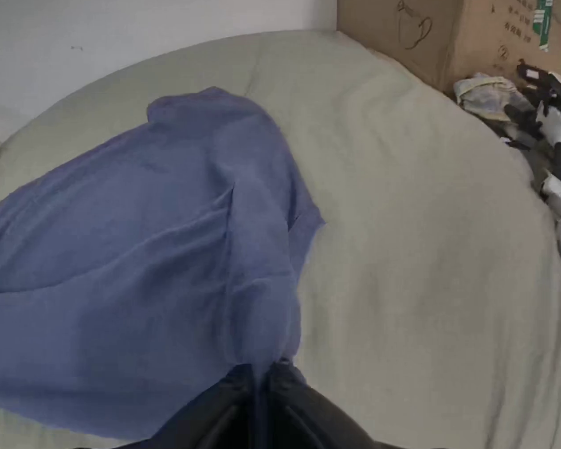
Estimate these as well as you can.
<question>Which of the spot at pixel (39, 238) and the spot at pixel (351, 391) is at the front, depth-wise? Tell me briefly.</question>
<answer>Closer: the spot at pixel (351, 391)</answer>
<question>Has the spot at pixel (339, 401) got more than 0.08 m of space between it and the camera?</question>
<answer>Yep.</answer>
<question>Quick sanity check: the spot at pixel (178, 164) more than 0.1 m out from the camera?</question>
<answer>Yep.</answer>
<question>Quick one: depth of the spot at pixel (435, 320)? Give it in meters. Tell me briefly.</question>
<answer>0.156 m, roughly.</answer>
